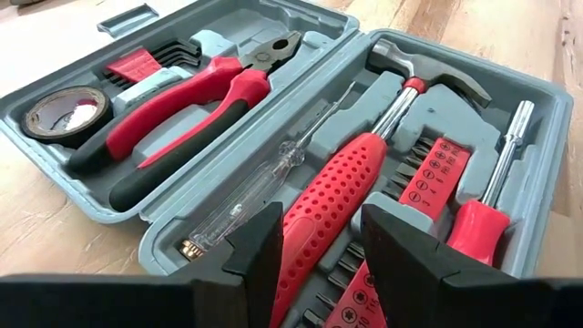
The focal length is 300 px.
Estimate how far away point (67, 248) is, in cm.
13.5
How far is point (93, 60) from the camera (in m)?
0.19
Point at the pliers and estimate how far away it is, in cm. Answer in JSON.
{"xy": [231, 81], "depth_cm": 17.1}
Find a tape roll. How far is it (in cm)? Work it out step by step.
Position in the image: (71, 113)
Endpoints: (38, 141), (99, 89)
Apparent span = sqrt((99 - 38)**2 + (141 - 89)**2) = 80 px
Physical span ~ 4.2 cm
Depth = focal length * physical span / apparent span = 300 * 4.2 / 80 = 15.8 cm
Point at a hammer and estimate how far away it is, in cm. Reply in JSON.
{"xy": [425, 72], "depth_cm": 18.7}
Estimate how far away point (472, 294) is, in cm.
4.9
